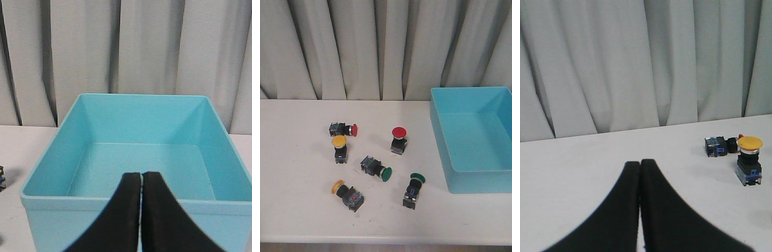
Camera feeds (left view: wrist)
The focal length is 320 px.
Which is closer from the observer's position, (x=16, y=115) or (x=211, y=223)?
(x=211, y=223)

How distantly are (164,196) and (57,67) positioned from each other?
56.2 cm

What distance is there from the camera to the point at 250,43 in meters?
0.57

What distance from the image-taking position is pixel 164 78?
645mm

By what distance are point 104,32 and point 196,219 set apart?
1.279 ft

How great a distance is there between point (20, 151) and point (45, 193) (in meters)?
0.24

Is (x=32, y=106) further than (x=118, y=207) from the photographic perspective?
Yes

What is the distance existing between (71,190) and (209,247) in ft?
1.42

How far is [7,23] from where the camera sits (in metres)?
0.59

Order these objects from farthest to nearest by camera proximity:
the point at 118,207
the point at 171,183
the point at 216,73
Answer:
the point at 216,73, the point at 171,183, the point at 118,207

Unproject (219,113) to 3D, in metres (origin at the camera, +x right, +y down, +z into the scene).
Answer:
(0.193, -0.026, 0.661)

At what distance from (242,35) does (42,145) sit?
0.43m

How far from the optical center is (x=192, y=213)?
1.022 ft

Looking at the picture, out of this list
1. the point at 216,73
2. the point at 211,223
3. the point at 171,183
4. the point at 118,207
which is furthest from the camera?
the point at 216,73

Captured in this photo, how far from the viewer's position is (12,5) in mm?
568

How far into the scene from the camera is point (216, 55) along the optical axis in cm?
58.8

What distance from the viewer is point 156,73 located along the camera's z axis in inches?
24.99

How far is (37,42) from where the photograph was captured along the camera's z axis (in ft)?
1.97

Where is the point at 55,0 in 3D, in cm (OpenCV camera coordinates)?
(-12.0, -21.4, 55.7)

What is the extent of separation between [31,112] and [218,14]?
411mm

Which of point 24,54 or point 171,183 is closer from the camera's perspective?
point 171,183

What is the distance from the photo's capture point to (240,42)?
0.59m

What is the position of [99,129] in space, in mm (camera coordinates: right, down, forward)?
(-51, 6, 612)
